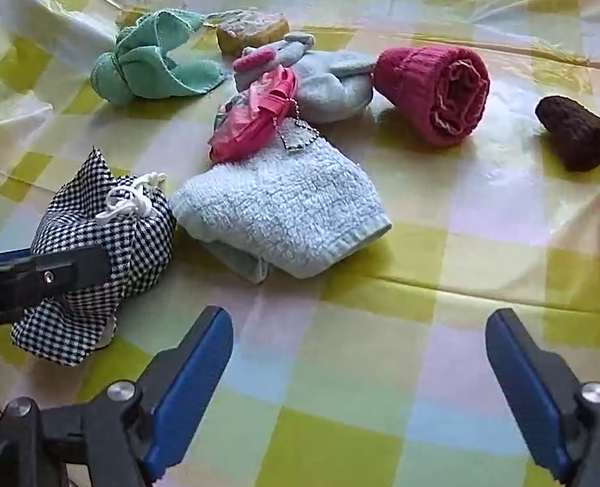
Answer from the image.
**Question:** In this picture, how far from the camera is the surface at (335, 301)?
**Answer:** 19.3 centimeters

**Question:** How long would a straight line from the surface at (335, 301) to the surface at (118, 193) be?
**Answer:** 12.7 centimeters

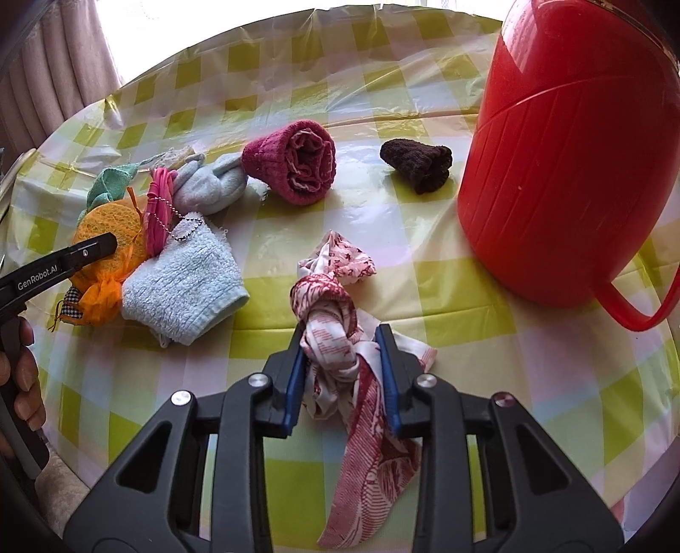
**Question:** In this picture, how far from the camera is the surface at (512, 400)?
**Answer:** 6.2 centimeters

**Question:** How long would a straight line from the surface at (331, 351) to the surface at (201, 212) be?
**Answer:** 15.3 centimeters

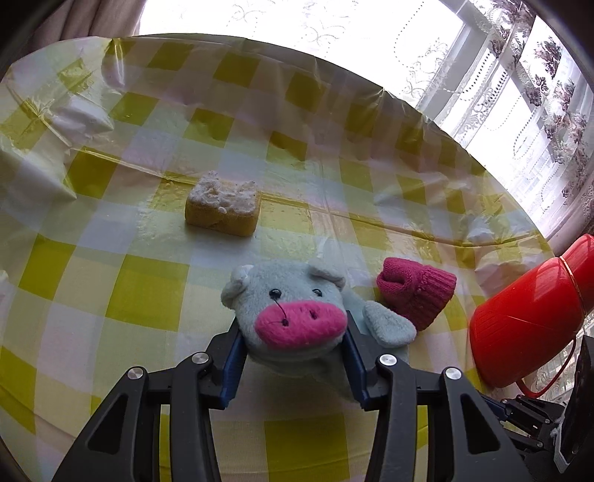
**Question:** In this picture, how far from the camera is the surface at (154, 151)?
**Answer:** 20.5 centimeters

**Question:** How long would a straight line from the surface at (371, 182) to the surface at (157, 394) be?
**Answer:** 36.2 centimeters

